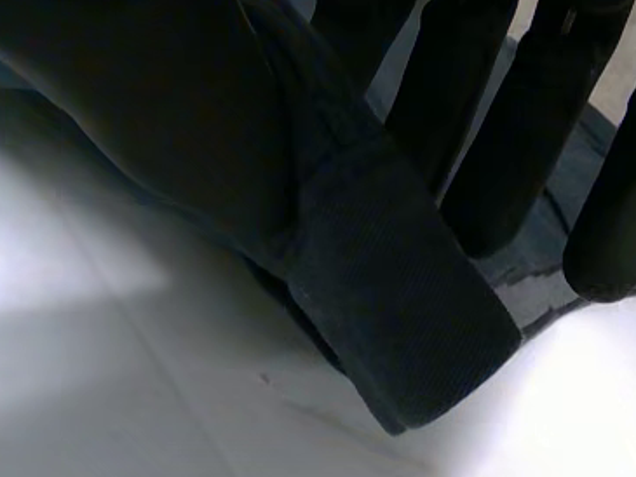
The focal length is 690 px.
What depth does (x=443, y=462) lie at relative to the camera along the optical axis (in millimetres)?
176

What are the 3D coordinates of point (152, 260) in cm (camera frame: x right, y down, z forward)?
(-4.0, 0.6, 17.4)

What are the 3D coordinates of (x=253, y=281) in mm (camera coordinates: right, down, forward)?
(-17, 12, 185)

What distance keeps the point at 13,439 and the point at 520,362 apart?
161 millimetres

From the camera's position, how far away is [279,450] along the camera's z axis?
15.4 centimetres

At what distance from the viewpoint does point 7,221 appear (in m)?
0.16

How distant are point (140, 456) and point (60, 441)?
1.5 centimetres

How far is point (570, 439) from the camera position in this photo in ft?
0.70

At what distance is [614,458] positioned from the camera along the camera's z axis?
8.55 inches

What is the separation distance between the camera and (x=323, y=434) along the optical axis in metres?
0.16

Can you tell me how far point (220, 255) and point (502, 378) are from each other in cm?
9.9

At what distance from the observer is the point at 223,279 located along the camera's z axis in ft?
0.60

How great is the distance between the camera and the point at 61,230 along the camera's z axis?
0.550ft

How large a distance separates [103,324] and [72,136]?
60 mm

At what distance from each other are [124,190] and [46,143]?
2.2 cm

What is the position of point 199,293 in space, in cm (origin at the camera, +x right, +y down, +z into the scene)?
(-2.9, 1.4, 17.4)

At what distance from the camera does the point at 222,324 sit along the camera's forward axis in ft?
0.56
